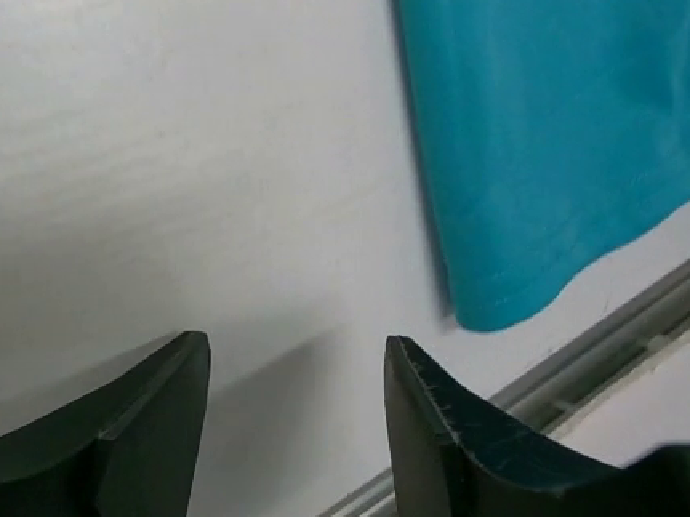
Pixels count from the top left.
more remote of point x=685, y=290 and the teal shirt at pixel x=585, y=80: Point x=685, y=290.
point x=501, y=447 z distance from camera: 80 millimetres.
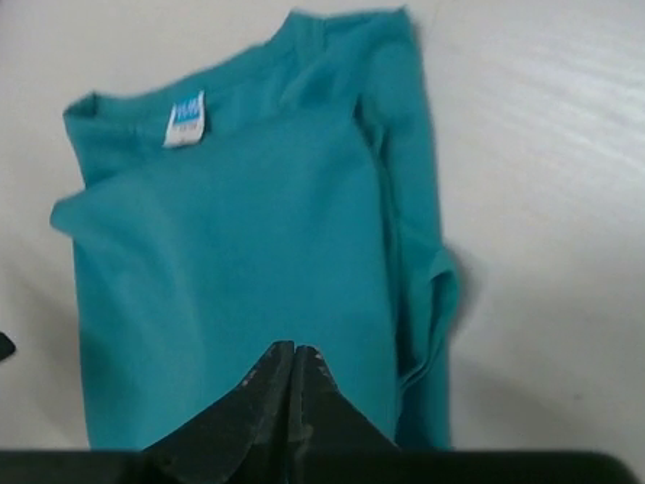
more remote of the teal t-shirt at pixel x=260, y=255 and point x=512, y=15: The teal t-shirt at pixel x=260, y=255.
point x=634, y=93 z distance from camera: 204 millimetres.
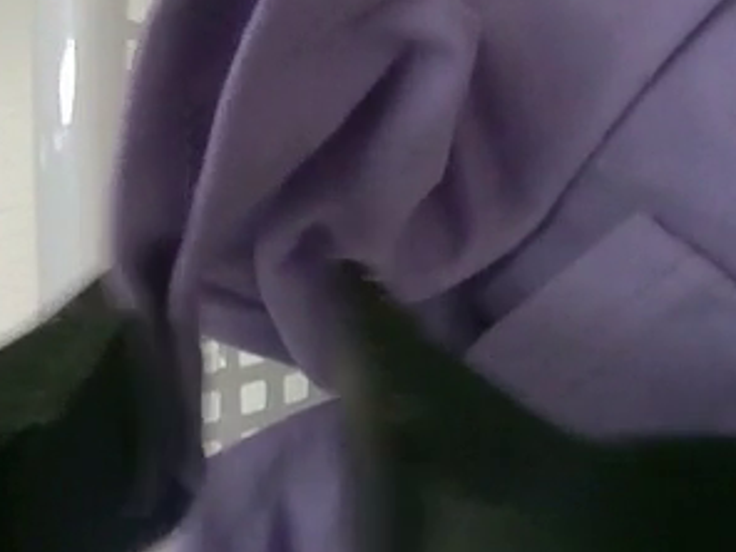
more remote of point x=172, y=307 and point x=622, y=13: Point x=622, y=13.
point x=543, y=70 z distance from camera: 187 millimetres.
